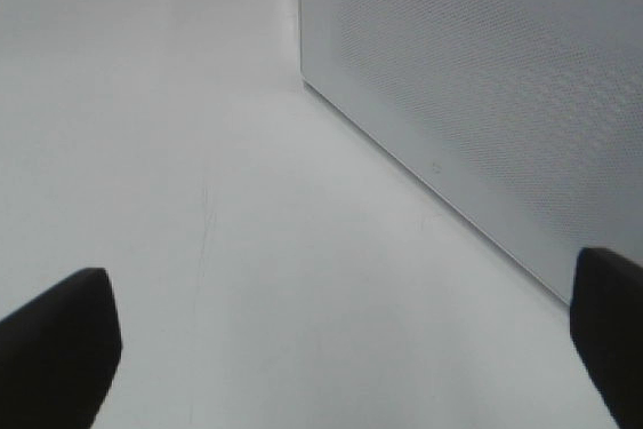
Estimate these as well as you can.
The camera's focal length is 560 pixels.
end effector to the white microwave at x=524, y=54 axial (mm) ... 226
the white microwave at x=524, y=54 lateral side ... right
